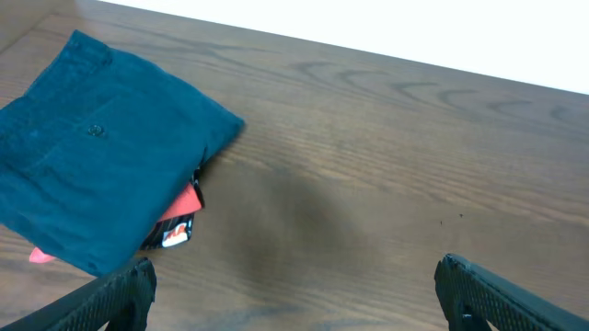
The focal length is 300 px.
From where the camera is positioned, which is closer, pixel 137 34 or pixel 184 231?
pixel 184 231

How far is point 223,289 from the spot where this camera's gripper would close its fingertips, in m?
0.291

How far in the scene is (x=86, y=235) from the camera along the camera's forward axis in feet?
0.911

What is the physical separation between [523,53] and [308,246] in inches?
23.14

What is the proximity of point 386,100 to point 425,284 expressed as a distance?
332 mm

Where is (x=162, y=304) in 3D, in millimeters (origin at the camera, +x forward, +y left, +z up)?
(333, 151, -156)

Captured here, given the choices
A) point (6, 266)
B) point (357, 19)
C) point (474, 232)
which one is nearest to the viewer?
point (6, 266)

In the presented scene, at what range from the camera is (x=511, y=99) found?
61.2 centimetres

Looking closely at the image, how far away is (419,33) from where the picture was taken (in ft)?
1.946

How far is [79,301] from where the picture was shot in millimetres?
64

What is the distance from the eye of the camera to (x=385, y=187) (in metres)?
0.456

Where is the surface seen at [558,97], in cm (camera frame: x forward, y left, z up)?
(63.1, -55.8, 14.6)

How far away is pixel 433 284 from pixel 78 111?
0.486 metres

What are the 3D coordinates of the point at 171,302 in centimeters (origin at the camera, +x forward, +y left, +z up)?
(33.5, 14.1, -15.5)

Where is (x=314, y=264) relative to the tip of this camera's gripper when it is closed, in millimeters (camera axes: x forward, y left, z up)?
(283, -23, -91)

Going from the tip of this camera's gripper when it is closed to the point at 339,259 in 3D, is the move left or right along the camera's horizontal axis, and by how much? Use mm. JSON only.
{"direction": "right", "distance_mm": 56}

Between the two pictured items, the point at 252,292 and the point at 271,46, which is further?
the point at 271,46

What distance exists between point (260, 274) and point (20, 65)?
55.4 centimetres

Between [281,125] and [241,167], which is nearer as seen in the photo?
[241,167]

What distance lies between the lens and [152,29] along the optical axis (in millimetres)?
611

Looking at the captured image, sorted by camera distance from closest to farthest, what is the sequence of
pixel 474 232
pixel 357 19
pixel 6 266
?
1. pixel 6 266
2. pixel 474 232
3. pixel 357 19

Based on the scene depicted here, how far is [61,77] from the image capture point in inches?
14.84

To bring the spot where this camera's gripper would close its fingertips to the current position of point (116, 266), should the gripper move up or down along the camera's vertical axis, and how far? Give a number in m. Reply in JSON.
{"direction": "down", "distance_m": 0.062}

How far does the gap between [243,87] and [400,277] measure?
40.0cm

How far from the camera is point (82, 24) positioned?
59.6 centimetres

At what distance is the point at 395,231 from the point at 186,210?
0.926 feet

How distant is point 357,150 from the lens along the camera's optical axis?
0.490m
